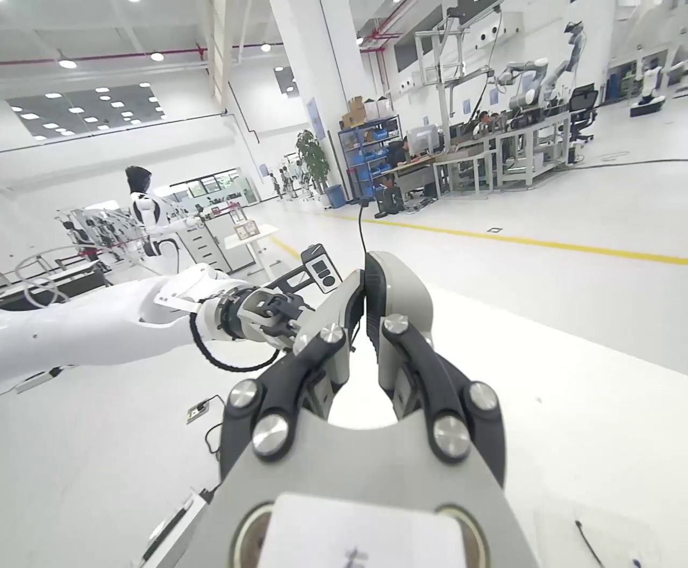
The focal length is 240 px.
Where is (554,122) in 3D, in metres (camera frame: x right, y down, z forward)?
(2.666, -2.017, 3.376)

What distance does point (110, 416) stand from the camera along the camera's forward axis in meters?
1.63

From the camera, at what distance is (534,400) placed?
404mm

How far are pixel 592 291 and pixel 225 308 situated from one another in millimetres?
2046

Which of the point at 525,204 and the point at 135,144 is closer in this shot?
the point at 525,204

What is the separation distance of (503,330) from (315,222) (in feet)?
16.12

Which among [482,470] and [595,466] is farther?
[595,466]

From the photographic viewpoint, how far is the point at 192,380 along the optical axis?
172.5cm

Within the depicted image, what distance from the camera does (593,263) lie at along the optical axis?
173.9 cm

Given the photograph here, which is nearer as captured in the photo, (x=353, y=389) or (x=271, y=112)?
(x=353, y=389)

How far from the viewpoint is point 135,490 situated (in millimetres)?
1135

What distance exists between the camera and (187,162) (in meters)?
6.33

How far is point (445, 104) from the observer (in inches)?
159.92

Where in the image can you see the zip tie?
(362,232)

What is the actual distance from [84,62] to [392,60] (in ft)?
22.47

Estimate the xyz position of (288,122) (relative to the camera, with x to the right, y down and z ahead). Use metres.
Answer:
(-2.177, -4.103, 6.836)

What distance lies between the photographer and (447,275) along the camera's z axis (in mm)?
2148

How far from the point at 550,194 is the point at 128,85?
8907mm
